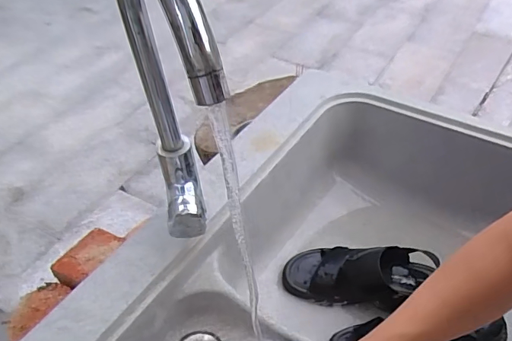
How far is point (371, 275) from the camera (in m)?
0.68
